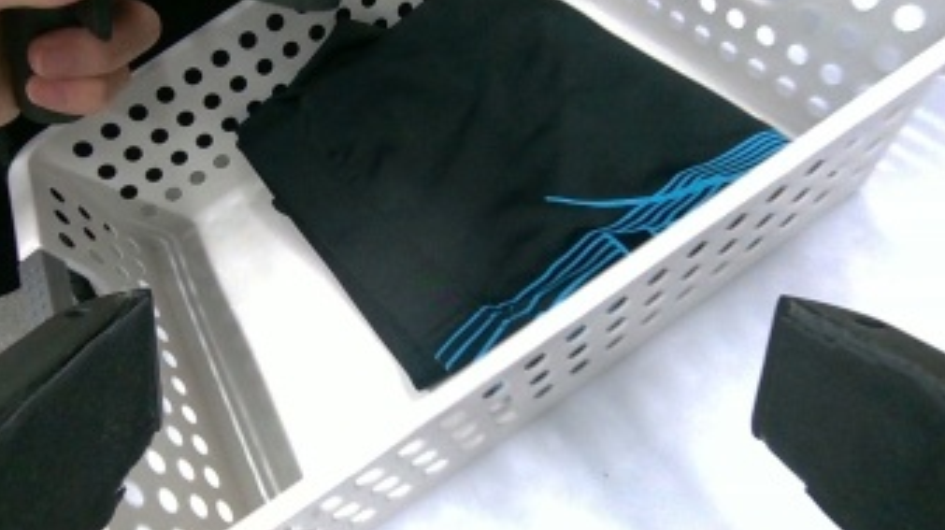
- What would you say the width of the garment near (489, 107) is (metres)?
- It measures about 0.168 metres.
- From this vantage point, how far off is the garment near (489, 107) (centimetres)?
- That's 28.3 centimetres.
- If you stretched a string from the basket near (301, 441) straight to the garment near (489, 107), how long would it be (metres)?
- Around 0.170 metres, point to point.
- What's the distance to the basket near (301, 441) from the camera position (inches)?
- 9.9 inches from the camera.
